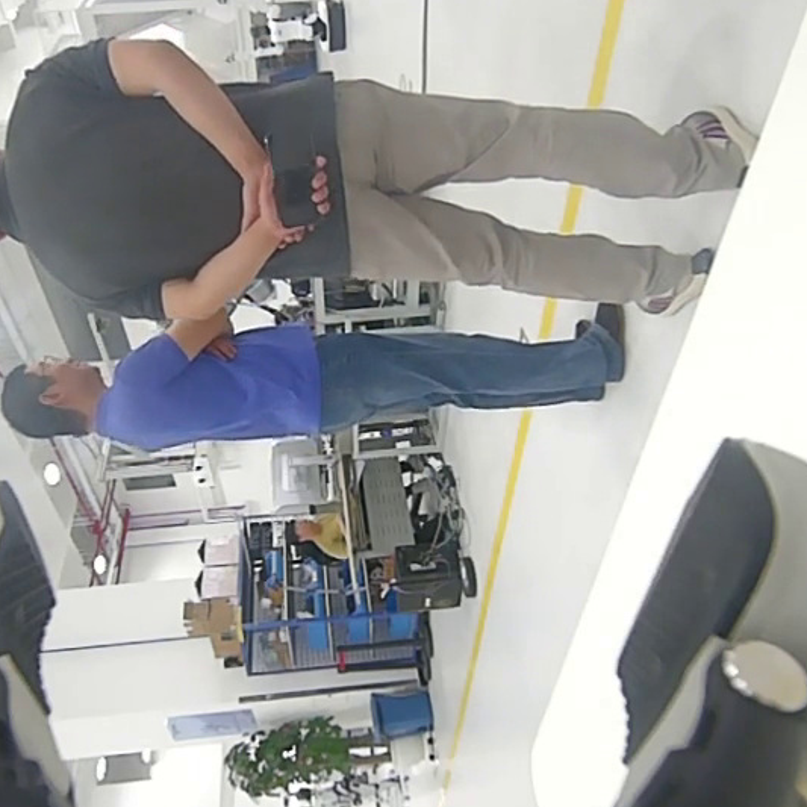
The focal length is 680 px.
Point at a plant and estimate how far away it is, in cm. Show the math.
Pixel: (308, 748)
Edges: (227, 775), (347, 737)
Span in pixels = sqrt((347 - 227)^2 + (775 - 737)^2) = 126 px
Physical span: about 111.3 cm
Depth = focal length * physical span / span in pixels = 680 * 111.3 / 126 = 600.7 cm
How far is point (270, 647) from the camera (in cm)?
571.0
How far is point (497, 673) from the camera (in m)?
3.721
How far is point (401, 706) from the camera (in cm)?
590.6
